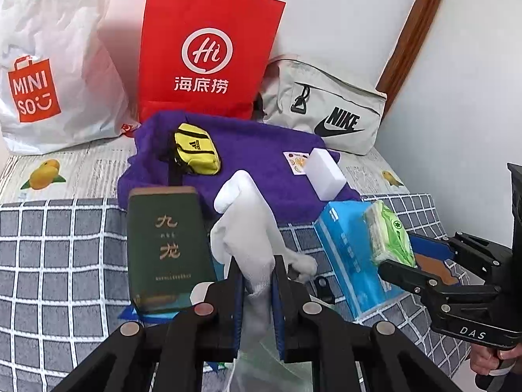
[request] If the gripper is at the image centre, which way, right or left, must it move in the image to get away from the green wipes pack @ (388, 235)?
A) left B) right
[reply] A
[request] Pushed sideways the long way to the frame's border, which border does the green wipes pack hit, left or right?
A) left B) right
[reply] A
